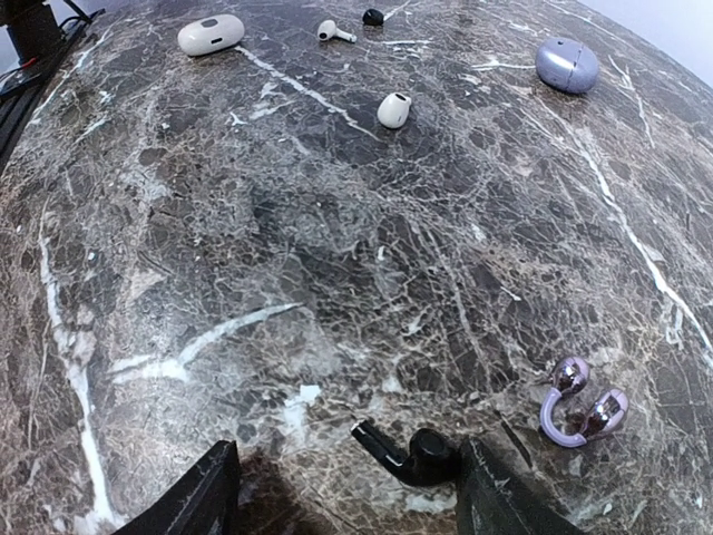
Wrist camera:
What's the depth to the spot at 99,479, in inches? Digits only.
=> 3.6
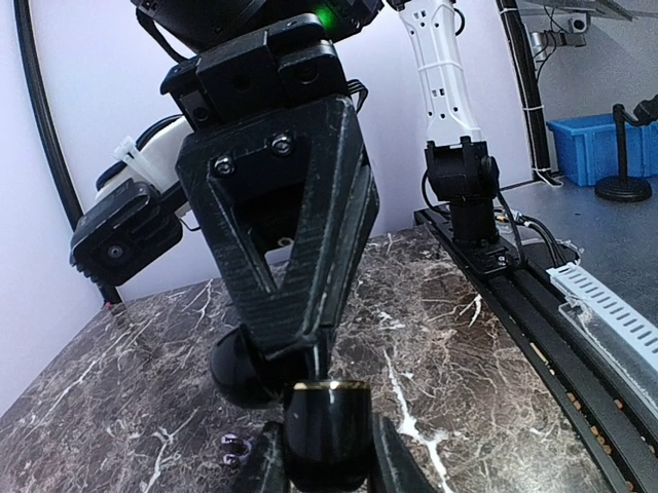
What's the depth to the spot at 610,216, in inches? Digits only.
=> 15.8
